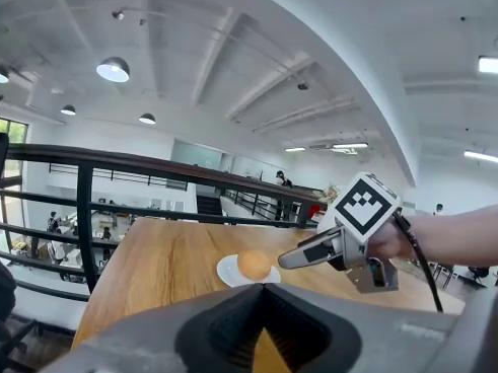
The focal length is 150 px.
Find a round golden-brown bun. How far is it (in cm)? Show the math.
Location: (256, 266)
Edge pixels: (237, 265), (271, 265)
Span in the image = 271 - 237 = 34 px
Physical span ≈ 7.3 cm
Depth = focal length · physical span / span in the image = 150 · 7.3 / 34 = 32.2 cm
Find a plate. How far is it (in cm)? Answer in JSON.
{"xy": [228, 271], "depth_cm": 34.0}
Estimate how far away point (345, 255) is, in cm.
18.4
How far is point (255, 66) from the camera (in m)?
2.892
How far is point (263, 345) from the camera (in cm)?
17.9
